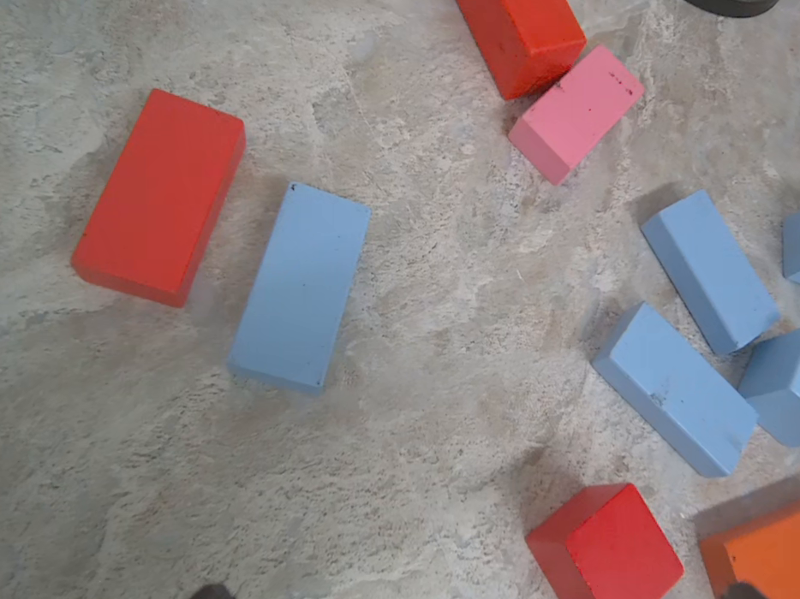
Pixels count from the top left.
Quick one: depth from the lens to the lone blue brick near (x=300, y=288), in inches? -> I'd estimate 6.9 in.
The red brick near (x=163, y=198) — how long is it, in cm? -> 5.9 cm, roughly.
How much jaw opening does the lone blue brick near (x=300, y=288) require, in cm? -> About 2.8 cm across.
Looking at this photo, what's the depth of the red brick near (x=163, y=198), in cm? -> The depth is 17.1 cm.
